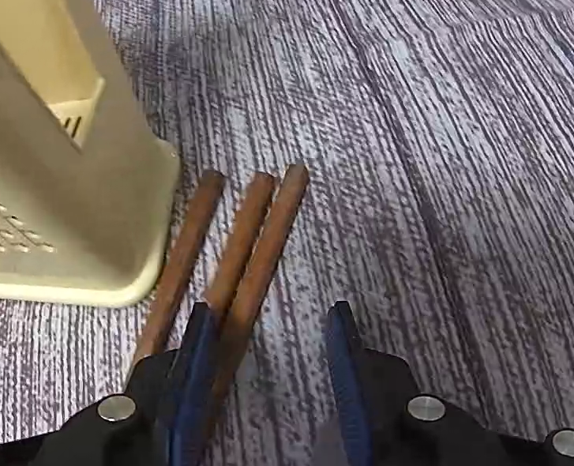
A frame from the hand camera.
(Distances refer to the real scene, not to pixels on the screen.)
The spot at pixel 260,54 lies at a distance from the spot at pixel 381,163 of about 0.072 meters.
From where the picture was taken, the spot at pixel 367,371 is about 0.089 meters away.
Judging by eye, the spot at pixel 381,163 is 0.153 meters from the camera.
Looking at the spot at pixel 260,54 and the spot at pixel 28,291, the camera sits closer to the spot at pixel 28,291.
